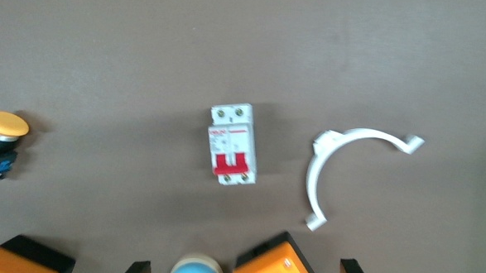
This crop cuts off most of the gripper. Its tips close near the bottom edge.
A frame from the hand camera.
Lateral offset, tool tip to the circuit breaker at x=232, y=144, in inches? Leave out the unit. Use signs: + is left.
+0.8
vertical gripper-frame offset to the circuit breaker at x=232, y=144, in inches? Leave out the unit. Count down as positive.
-1.9
